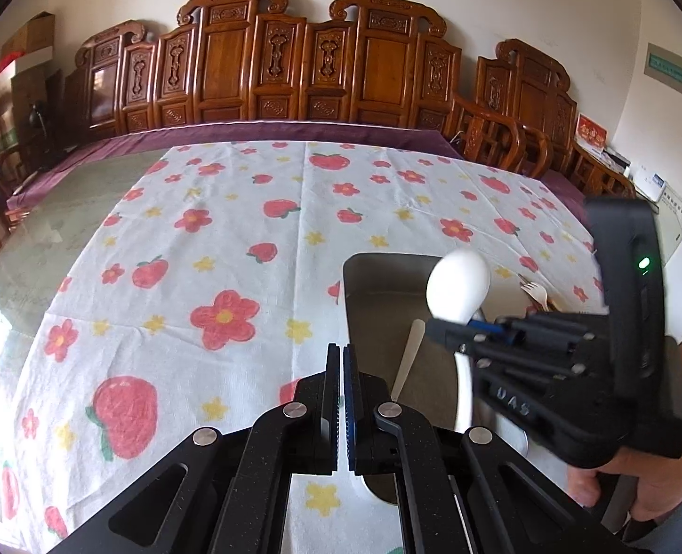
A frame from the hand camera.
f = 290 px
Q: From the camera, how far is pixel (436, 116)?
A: 1.126 meters
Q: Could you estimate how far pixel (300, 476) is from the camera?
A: 0.172 meters
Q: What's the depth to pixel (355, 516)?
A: 0.153 meters
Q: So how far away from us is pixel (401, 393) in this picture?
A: 0.227 meters
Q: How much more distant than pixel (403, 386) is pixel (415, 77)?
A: 0.792 meters
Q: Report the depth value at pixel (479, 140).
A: 0.900 meters
